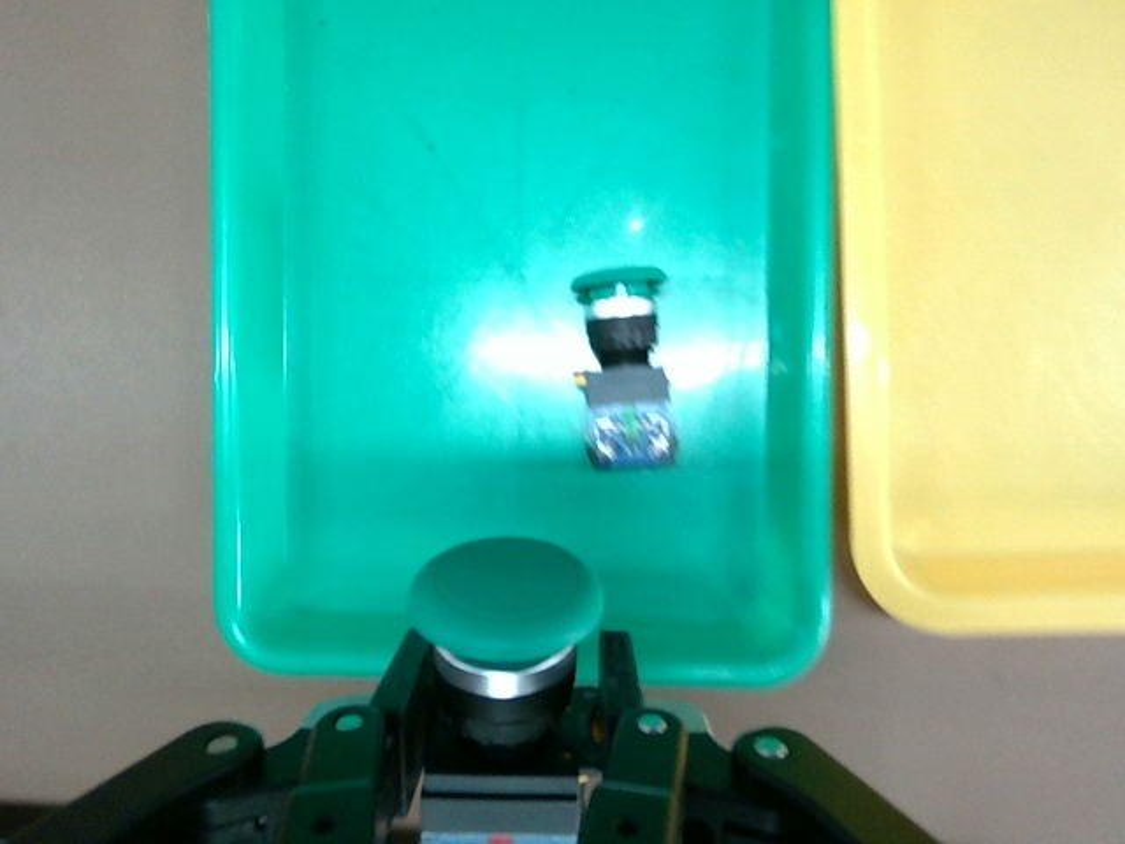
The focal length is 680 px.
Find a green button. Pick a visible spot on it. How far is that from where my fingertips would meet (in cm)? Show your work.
Where the fingertips would meet: pixel (522, 672), depth: about 16.4 cm
Green button: pixel (505, 598), depth: about 12.9 cm
Forward = object depth - fingertip depth = 12.9 - 16.4 = -3.5 cm
Right of the fingertips: about -0.1 cm
Down from the fingertips: about -2.7 cm
Distance = sqrt(forward^2 + right^2 + down^2) = sqrt((-3.5)^2 + (-0.1)^2 + (-2.7)^2) = 4.4 cm
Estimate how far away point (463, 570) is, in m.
0.139
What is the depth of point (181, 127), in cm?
30.3
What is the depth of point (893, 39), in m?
0.282
